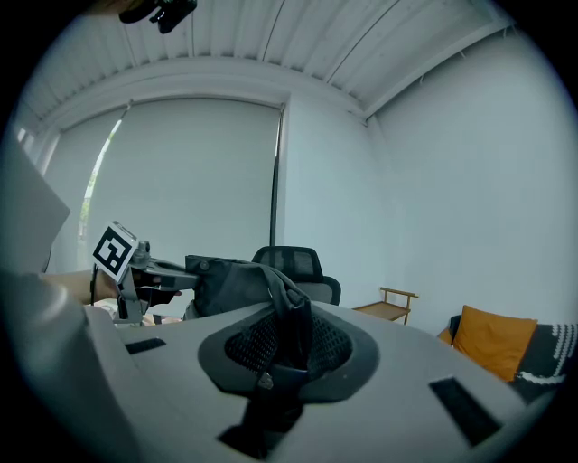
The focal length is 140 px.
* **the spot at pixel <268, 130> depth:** 1.132 m
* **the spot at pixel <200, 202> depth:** 0.889 m
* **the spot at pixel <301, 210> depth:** 0.913 m
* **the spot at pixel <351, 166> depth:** 1.164 m
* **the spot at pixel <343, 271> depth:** 1.007 m
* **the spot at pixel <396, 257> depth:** 1.161 m
